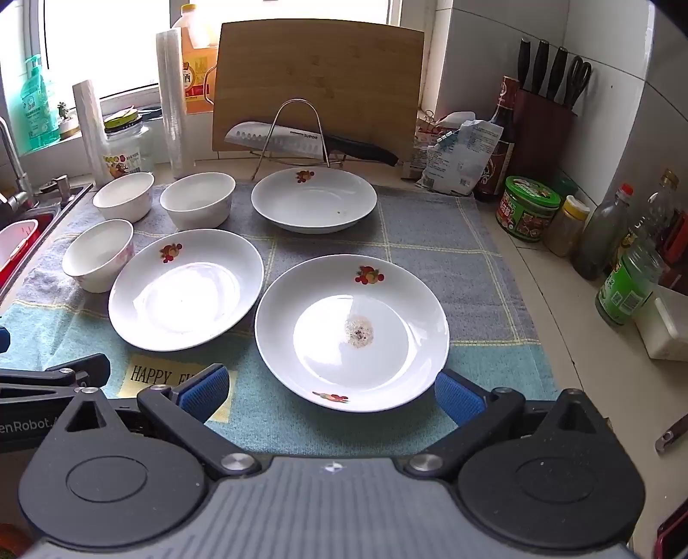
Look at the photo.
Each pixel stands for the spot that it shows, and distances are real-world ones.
Tell me the distance between the spot at [380, 195] and the spot at [569, 377]. Answer in a sentence.
Answer: My estimate is 40.2 centimetres.
Check whether the spot at [545, 207] lies at a greater depth than the spot at [569, 377].
Answer: yes
Not the pixel distance, the real one: how far is the spot at [545, 207] from the spot at [430, 138]? Answer in a sentence.
Answer: That's roughly 24.7 centimetres.
Of the spot at [262, 436] and the spot at [380, 195], which is a longer way from the camera? Answer in a sentence.
Answer: That would be the spot at [380, 195].
